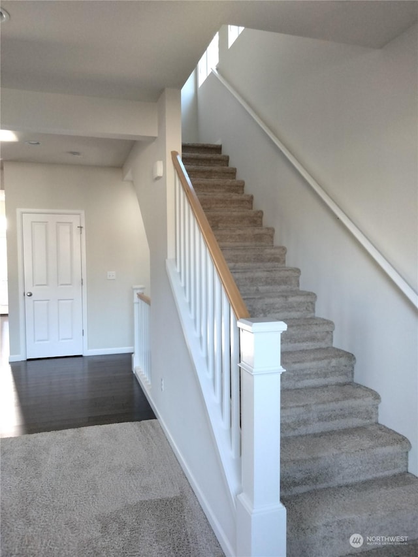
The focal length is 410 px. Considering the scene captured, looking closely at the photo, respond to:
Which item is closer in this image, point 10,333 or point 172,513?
point 172,513

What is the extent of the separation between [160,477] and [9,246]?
3.97 meters

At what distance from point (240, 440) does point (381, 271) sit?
131 centimetres

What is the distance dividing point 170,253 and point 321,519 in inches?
76.1

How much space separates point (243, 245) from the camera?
3.71 m

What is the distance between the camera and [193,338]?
2490 mm

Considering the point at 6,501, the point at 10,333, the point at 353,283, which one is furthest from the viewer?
the point at 10,333

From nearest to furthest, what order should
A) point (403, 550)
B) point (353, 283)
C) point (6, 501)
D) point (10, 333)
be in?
point (403, 550), point (6, 501), point (353, 283), point (10, 333)

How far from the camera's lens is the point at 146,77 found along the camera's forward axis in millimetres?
2812

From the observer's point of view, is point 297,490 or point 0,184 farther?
point 0,184

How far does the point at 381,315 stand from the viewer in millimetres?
2469

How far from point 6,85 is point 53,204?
8.84ft

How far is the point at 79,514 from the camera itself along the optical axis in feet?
7.09

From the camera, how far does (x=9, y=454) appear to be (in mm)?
2814

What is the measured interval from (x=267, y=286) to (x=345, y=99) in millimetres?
1449

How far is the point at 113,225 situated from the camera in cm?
575

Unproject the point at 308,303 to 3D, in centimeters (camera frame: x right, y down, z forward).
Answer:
(76, 19, 316)

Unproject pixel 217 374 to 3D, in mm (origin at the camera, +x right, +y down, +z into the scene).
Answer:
(42, 497, 2127)

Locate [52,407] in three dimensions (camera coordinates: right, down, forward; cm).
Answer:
(-143, 118, 377)

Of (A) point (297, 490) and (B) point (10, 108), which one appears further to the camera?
(B) point (10, 108)

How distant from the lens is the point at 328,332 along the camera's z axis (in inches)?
115

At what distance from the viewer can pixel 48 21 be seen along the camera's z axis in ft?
6.79

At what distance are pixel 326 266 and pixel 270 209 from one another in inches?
41.9
